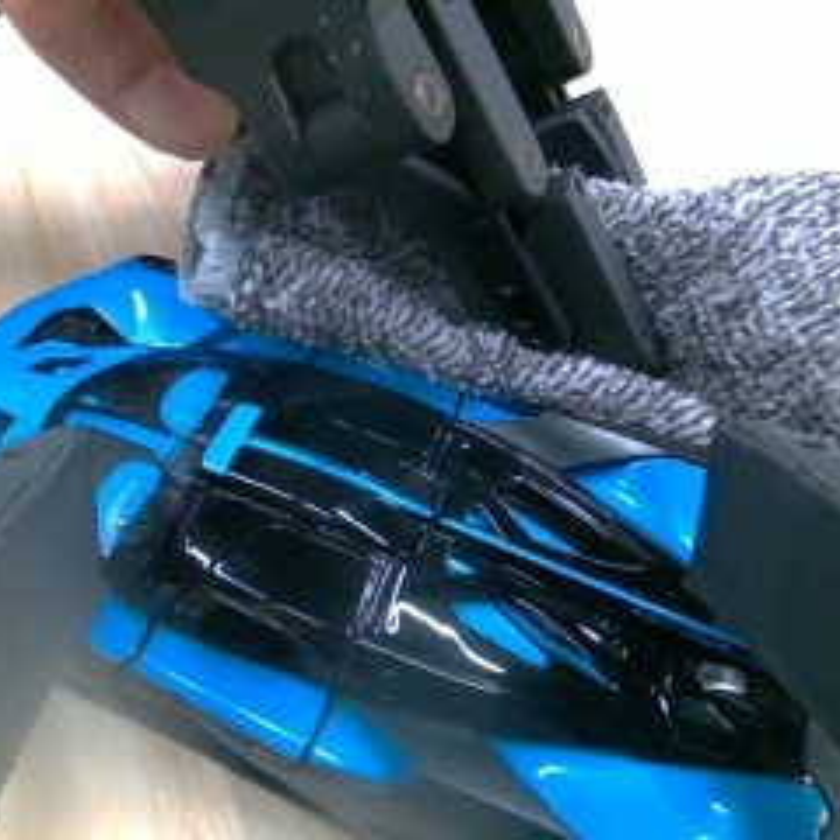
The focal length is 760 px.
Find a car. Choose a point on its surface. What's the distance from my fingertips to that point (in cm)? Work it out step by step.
Where the fingertips would meet: pixel (388, 463), depth: about 11.2 cm
Car: pixel (397, 621), depth: about 8.2 cm
Forward = object depth - fingertip depth = 8.2 - 11.2 = -3.0 cm
Right of the fingertips: about -0.1 cm
Down from the fingertips: about 1.5 cm
Total distance = sqrt(forward^2 + right^2 + down^2) = sqrt((-3.0)^2 + (-0.1)^2 + 1.5^2) = 3.4 cm
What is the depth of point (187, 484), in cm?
9.3
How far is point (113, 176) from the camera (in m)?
0.187
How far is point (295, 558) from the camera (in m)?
0.087
